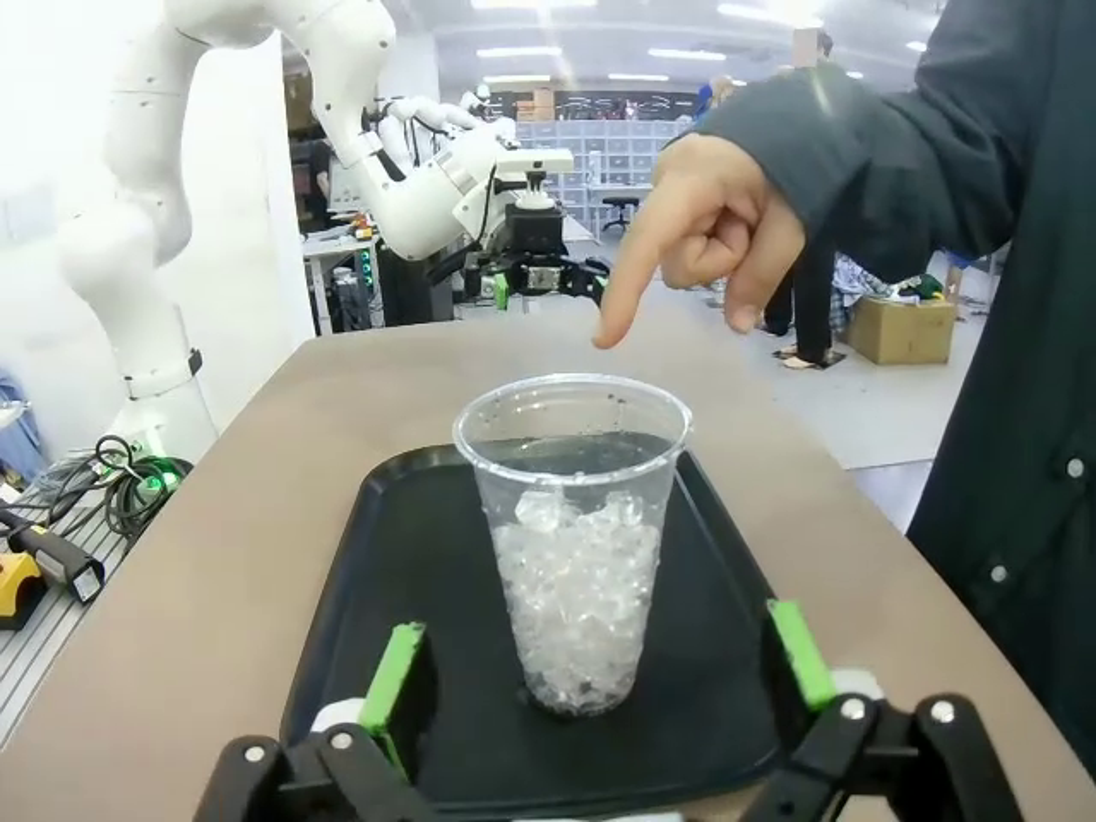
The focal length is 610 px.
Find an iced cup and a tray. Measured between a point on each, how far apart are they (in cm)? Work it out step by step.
Iced cup: pixel (572, 452), depth ≈ 26.8 cm
Tray: pixel (690, 735), depth ≈ 26.3 cm
Gap in the image plane ≈ 14.7 cm
Depth gap = 26.8 − 26.3 = 0.5 cm
Straight-line distance = √(gap in the image plane² + depth gap²) = √(14.7² + 0.5²) = 14.7 cm
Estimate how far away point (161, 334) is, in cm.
66.5
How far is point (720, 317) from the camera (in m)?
3.90
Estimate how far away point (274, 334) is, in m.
1.69
